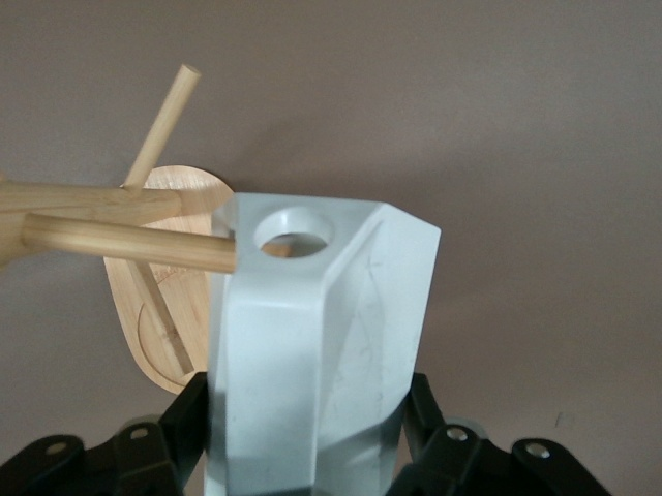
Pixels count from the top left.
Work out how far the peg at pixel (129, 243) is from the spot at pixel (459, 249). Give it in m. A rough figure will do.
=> 0.36 metres
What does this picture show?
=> A black robot gripper holds a pale, angular object with a round hole at a wooden stand with pegs.
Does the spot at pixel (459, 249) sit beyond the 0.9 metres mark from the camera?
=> No
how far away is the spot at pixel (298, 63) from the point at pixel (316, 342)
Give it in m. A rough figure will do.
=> 0.33 metres
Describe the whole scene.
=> Two black gripper fingers at the bottom hold a pale bluish-white, faceted object with a round hole near its top. To the left is a light wooden stand with a rounded base and rod-like pegs, one of which reaches to the held object. The background is a plain greyish-brown surface.
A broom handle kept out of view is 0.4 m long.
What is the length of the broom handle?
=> 0.4 m
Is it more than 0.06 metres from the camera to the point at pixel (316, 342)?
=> Yes
